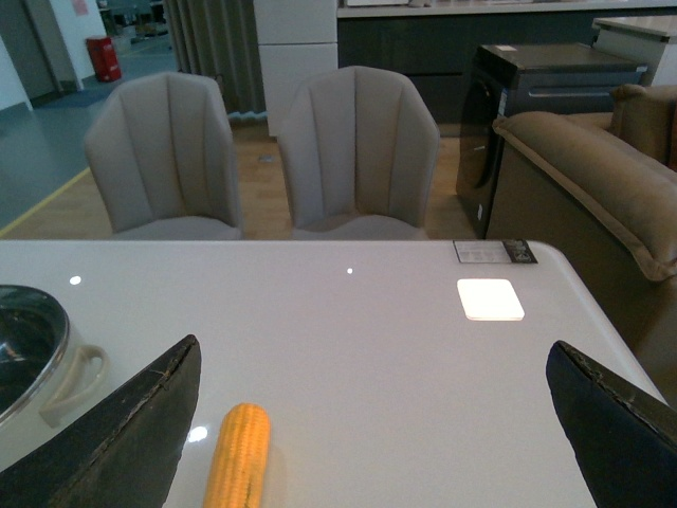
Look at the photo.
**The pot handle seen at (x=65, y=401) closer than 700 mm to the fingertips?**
yes

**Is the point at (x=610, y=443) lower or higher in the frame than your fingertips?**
lower

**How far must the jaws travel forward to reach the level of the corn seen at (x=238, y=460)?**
15.7 cm

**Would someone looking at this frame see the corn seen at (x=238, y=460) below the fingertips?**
yes

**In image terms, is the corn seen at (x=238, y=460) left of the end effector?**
yes

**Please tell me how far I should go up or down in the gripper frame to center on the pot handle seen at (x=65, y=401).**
down 21.1 cm

